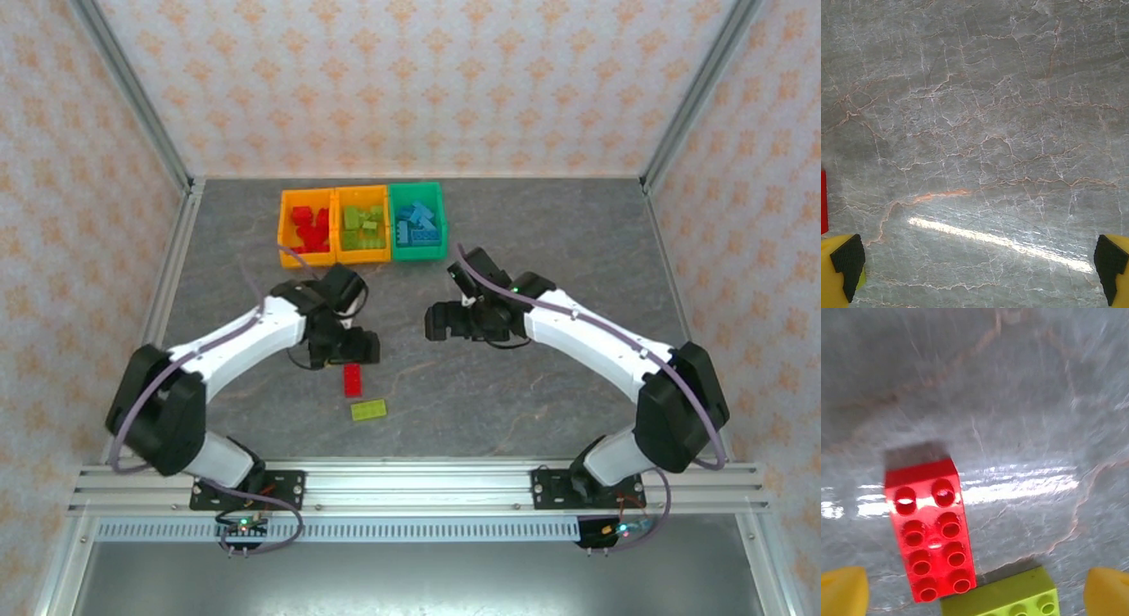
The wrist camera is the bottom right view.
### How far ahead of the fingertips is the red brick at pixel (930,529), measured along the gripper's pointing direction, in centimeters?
4.1 cm.

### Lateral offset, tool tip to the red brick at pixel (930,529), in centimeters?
Left: 2.0 cm.

